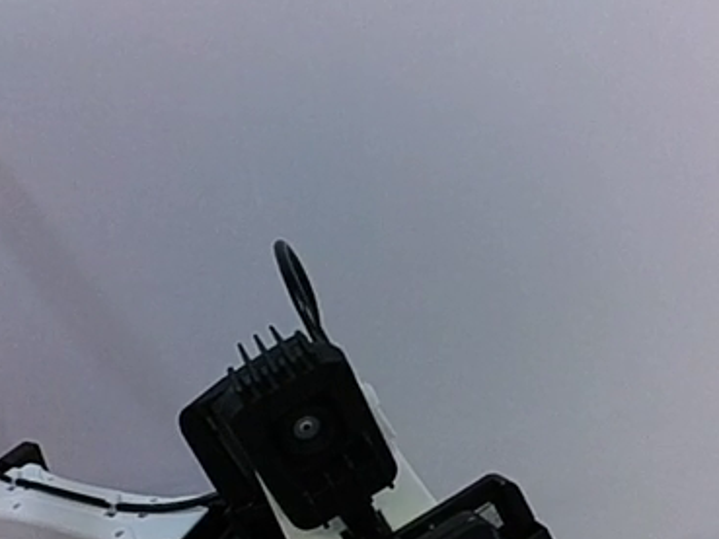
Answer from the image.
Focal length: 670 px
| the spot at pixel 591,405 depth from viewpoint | 60.4 cm |
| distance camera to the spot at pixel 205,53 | 50.9 cm |
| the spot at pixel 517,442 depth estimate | 60.3 cm |
